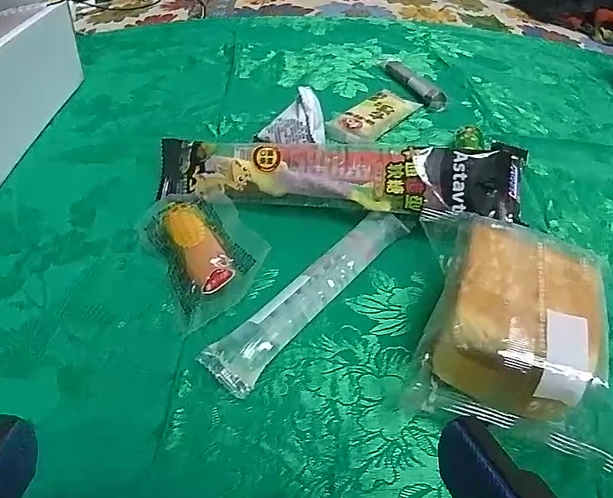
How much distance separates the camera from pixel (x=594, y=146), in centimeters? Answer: Somewhere near 40.3 cm.
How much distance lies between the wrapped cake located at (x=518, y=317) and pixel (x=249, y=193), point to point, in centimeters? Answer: It comes to 17.9 cm.
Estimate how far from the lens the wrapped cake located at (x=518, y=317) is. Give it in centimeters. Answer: Depth: 18.9 cm.
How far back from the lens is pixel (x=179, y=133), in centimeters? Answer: 38.1 cm or so.
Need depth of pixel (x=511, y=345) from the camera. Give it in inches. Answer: Looks like 7.1 in.
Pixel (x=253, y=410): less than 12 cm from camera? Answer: No.
